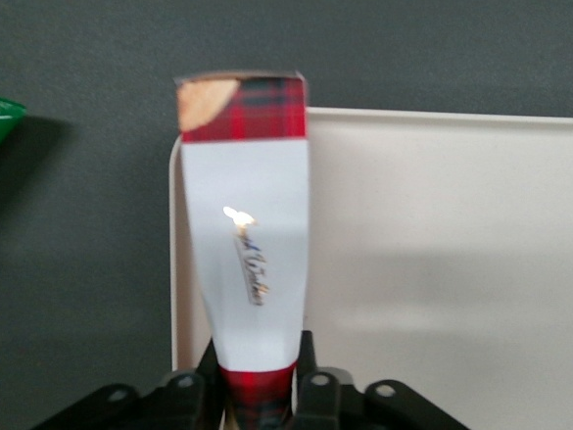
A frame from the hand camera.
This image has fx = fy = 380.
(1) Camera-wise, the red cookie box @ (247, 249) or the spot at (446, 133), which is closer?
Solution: the red cookie box @ (247, 249)
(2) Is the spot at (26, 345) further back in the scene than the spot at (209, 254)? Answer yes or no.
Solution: yes
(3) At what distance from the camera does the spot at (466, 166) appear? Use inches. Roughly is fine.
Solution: 8 in
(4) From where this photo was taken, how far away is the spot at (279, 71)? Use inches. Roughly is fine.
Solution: 8 in
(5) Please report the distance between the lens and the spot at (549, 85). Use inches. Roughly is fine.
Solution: 8 in
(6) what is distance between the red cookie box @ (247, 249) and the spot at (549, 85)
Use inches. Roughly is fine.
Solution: 8 in
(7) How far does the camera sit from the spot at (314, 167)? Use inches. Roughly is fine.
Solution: 8 in
